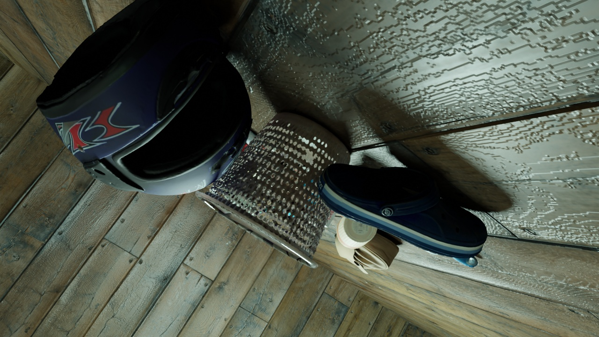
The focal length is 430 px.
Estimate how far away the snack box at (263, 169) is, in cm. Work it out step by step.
Endpoints: (267, 143), (267, 202)
Actual size: about 14.1 cm
Size in the image = 202 - 143 = 59 px
Distance from the camera = focal length * actual size / size in the image = 430 * 14.1 / 59 = 102.8 cm
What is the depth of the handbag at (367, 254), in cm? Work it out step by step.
Endpoints: (337, 252), (399, 249)
Actual size: about 16.5 cm
Size in the image = sqrt((399 - 337)^2 + (252 - 249)^2) = 62 px
Distance from the camera = focal length * actual size / size in the image = 430 * 16.5 / 62 = 114.4 cm
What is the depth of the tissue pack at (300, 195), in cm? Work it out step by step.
Endpoints: (276, 188), (318, 188)
Actual size: about 10.1 cm
Size in the image = 318 - 276 = 42 px
Distance from the camera = focal length * actual size / size in the image = 430 * 10.1 / 42 = 103.4 cm
